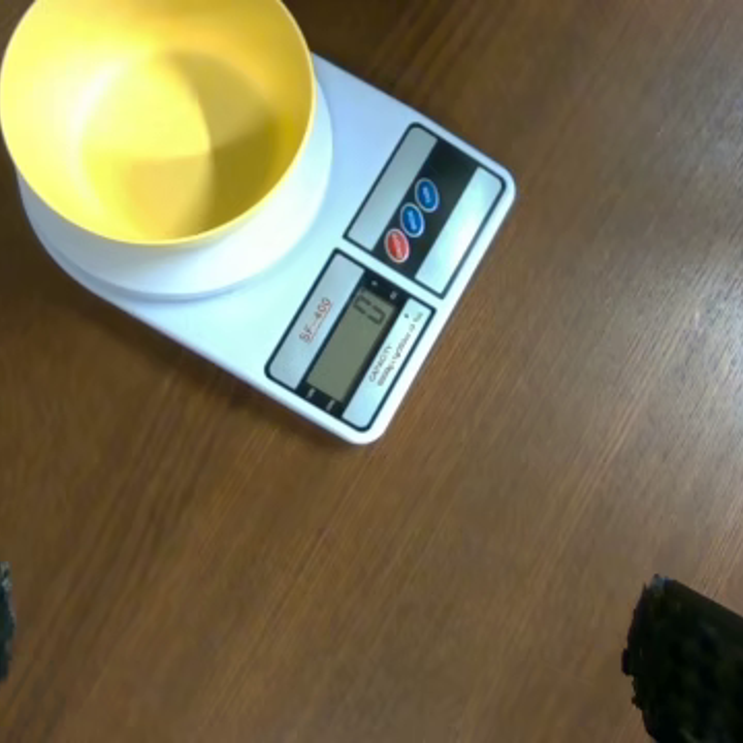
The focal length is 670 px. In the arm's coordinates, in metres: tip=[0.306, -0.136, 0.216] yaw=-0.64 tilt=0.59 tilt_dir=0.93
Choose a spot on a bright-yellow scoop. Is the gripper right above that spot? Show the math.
Bright-yellow scoop: pixel (157, 89)
Spot straight below the gripper: (328, 509)
Offset right in the picture ≈ -0.078 m
Offset up in the picture ≈ 0.186 m
Picture right, in the arm's axes = (cos(yaw), sin(yaw)) = (cos(-0.64), sin(-0.64)) = (0.802, -0.597)
Picture up, in the arm's axes = (-sin(yaw), cos(yaw)) = (0.597, 0.802)
Move = offset right × picture right + offset up × picture up = -0.078 × (0.802, -0.597) + 0.186 × (0.597, 0.802) = (0.048, 0.196) m
Goal = tip + move = (0.306, -0.136) + (0.048, 0.196) = (0.354, 0.060) m
Length of the move = √(0.048² + 0.196²) = 0.202 m
Lined up (within 0.02 m)? 0.202 ≥ 0.02, so no
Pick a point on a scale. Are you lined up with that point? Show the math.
Scale: pixel (314, 312)
Spot straight below the gripper: (328, 509)
Offset right in the picture ≈ -0.007 m
Offset up in the picture ≈ 0.091 m
Picture right, in the arm's axes = (cos(yaw), sin(yaw)) = (cos(-0.64), sin(-0.64)) = (0.802, -0.597)
Picture up, in the arm's axes = (-sin(yaw), cos(yaw)) = (0.597, 0.802)
Move = offset right × picture right + offset up × picture up = -0.007 × (0.802, -0.597) + 0.091 × (0.597, 0.802) = (0.049, 0.077) m
Goal = tip + move = (0.306, -0.136) + (0.049, 0.077) = (0.355, -0.059) m
Length of the move = √(0.049² + 0.077²) = 0.091 m
Lined up (within 0.02 m)? 0.091 ≥ 0.02, so no
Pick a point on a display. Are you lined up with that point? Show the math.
Display: pixel (368, 316)
Spot straight below the gripper: (328, 509)
Offset right in the picture ≈ 0.018 m
Offset up in the picture ≈ 0.090 m
Picture right, in the arm's axes = (cos(yaw), sin(yaw)) = (cos(-0.64), sin(-0.64)) = (0.802, -0.597)
Picture up, in the arm's axes = (-sin(yaw), cos(yaw)) = (0.597, 0.802)
Move = offset right × picture right + offset up × picture up = 0.018 × (0.802, -0.597) + 0.090 × (0.597, 0.802) = (0.068, 0.061) m
Goal = tip + move = (0.306, -0.136) + (0.068, 0.061) = (0.374, -0.075) m
Length of the move = √(0.068² + 0.061²) = 0.091 m
Lined up (within 0.02 m)? 0.091 ≥ 0.02, so no
